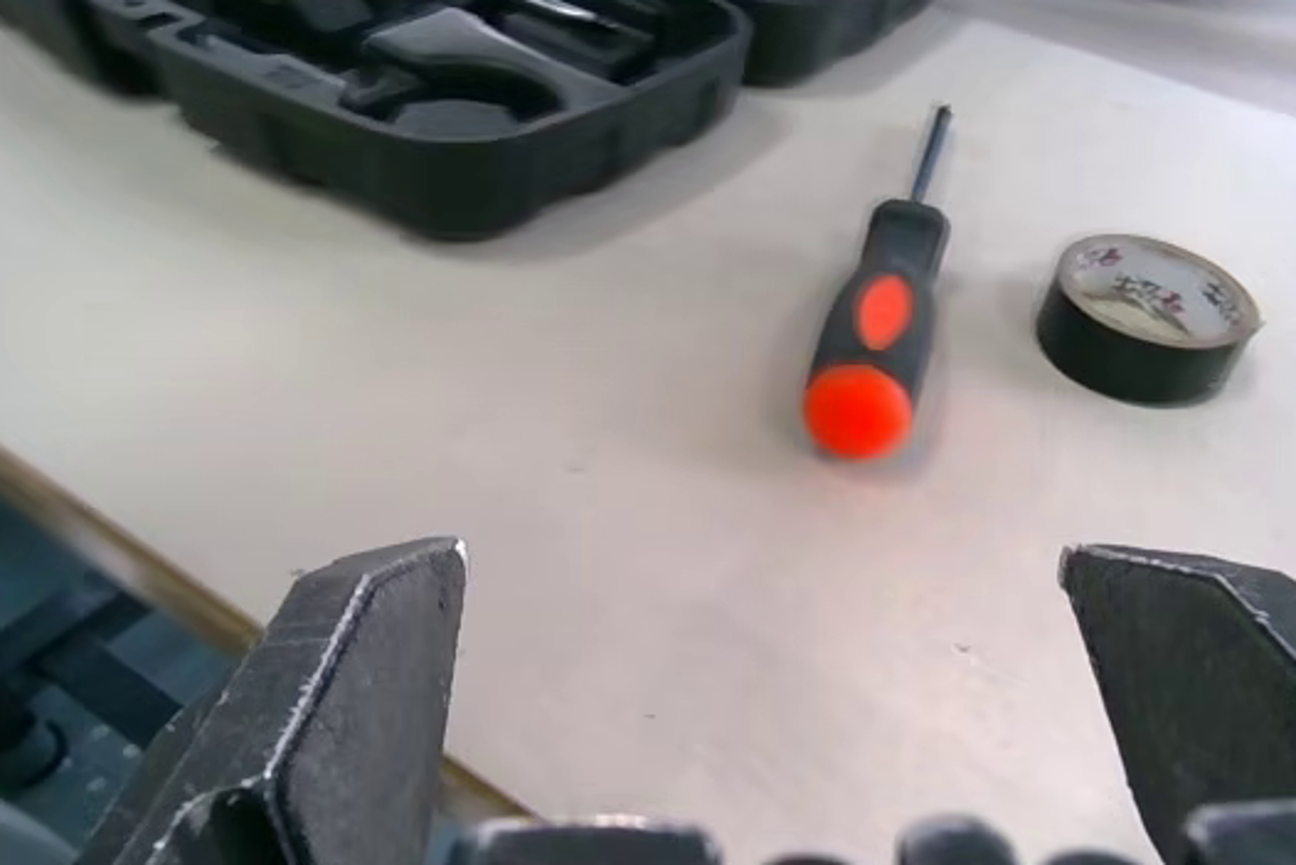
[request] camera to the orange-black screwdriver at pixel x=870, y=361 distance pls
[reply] It's roughly 21.6 cm from the lens.
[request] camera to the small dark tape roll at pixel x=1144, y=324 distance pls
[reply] It's roughly 24.6 cm from the lens.
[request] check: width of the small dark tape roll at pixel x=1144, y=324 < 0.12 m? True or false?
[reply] True
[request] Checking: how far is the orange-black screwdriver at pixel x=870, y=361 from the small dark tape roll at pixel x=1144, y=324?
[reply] Around 8.2 cm, point to point.
